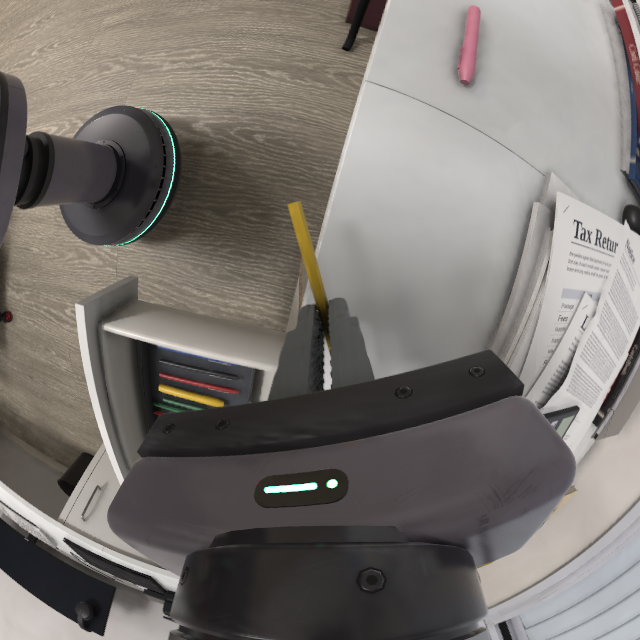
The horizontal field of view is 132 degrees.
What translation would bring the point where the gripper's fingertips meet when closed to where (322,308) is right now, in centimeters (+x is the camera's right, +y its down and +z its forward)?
(-0.3, -0.6, -0.8)

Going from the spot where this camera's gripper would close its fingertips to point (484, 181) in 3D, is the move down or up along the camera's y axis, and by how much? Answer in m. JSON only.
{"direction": "up", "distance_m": 0.128}

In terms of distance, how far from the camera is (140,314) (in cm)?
33.9

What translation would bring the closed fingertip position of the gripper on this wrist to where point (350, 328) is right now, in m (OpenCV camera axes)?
(0.010, 0.006, -0.053)

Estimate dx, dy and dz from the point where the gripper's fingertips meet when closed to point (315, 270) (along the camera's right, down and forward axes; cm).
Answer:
(-0.7, -2.9, -1.8)

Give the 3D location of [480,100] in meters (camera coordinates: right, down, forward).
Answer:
(0.153, -0.209, 0.173)

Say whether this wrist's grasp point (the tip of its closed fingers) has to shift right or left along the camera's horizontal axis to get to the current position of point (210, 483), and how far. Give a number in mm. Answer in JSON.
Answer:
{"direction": "left", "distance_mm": 29}

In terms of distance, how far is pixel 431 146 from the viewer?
0.634 ft

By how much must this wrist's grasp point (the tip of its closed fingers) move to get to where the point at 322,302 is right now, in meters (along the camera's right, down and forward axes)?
(-0.003, -0.010, -0.010)

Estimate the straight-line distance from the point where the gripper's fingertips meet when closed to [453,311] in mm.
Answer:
145

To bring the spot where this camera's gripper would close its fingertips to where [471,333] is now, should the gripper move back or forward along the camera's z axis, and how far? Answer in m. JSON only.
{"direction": "forward", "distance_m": 0.079}

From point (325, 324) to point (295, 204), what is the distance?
0.078 meters

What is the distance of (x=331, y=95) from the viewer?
2.317 feet

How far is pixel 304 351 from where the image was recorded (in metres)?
0.124

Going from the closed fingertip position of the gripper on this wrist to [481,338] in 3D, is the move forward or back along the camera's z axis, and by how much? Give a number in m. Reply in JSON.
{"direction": "forward", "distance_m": 0.082}

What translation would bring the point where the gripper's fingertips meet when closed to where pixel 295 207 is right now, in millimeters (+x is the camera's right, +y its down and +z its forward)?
(-18, -64, -33)

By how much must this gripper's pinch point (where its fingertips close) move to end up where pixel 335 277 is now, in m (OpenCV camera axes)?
(0.009, -0.035, 0.048)

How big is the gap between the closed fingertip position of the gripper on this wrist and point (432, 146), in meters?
0.176
